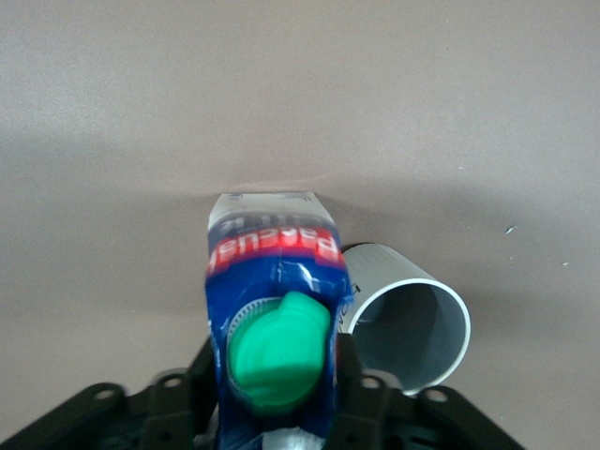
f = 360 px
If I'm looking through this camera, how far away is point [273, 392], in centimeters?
12.2
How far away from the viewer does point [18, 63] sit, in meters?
0.252
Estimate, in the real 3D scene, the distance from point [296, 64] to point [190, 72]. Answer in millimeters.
79
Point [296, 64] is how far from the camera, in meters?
0.272
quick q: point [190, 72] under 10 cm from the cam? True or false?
False.
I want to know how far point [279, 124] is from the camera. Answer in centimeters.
28.0
